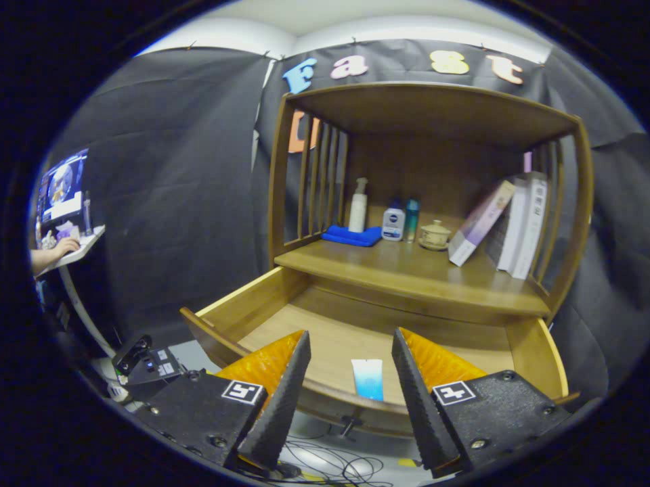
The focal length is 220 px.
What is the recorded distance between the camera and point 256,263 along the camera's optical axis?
133.8 cm

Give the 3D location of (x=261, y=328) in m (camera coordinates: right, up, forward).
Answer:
(-0.125, -0.180, 0.368)

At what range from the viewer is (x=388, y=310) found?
0.443 meters

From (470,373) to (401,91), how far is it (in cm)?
42.7

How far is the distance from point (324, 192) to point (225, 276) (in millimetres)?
932

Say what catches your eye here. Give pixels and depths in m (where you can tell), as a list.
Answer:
- lidded cup (435, 234): 0.498 m
- blue cloth (351, 235): 0.558 m
- small blue-and-white tube (367, 379)
- wooden drawer (243, 308): 0.339 m
- white pump bottle (359, 207): 0.622 m

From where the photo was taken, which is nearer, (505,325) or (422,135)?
(505,325)

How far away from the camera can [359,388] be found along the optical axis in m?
0.234

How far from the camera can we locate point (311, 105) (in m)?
0.379

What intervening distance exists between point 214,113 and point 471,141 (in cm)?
123.4

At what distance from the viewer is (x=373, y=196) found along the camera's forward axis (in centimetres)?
64.3

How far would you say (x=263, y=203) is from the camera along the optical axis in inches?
47.14

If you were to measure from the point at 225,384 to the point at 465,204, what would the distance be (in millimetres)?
648

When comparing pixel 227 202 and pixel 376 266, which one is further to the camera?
pixel 227 202

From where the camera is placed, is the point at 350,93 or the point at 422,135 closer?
the point at 350,93

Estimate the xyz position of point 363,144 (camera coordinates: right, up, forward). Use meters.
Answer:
(0.112, 0.360, 0.614)

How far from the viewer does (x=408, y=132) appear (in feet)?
1.621

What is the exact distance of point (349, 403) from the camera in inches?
5.46
